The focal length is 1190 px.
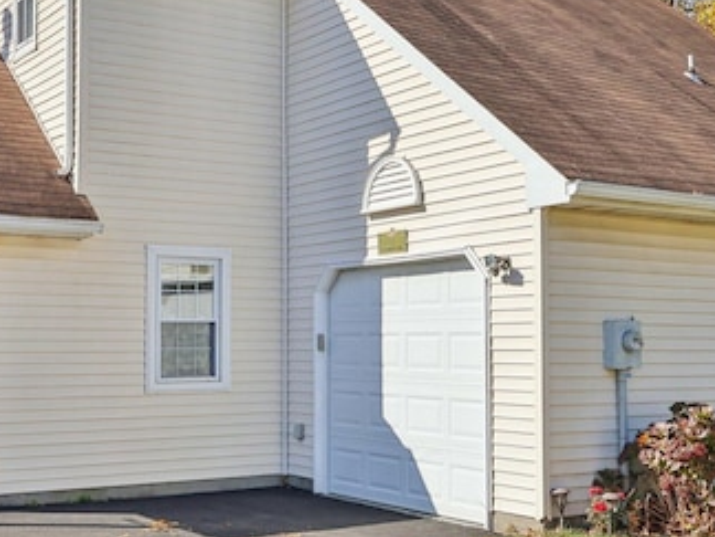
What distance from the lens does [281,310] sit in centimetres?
1264

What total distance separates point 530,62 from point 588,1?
15.1ft

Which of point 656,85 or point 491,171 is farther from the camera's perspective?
point 656,85

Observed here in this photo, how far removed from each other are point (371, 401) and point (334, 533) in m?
1.91

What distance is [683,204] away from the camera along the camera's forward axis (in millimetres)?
9892

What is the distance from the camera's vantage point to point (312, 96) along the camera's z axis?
12.4 meters

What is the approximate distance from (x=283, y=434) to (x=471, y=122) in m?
4.23

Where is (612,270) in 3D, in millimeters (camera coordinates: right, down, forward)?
(2110, 15, 9929)

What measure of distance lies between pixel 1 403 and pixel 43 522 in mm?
1392

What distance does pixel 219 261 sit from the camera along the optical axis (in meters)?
12.3

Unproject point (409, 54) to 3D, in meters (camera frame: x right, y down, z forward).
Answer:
(0.47, -1.95, 10.82)

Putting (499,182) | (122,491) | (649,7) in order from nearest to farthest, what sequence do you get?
(499,182)
(122,491)
(649,7)

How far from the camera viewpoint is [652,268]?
33.5 ft

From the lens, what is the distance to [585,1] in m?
15.6

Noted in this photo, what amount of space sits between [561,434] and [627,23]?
7.55m

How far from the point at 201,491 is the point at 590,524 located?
4.23 meters

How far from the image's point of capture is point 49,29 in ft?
41.4

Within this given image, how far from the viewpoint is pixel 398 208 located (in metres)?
11.0

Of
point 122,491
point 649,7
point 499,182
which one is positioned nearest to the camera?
point 499,182

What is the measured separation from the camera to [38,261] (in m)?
11.3

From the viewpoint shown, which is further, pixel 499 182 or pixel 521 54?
pixel 521 54

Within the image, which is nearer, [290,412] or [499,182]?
[499,182]

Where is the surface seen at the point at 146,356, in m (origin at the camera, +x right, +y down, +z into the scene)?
(-2.09, 0.87, 11.86)
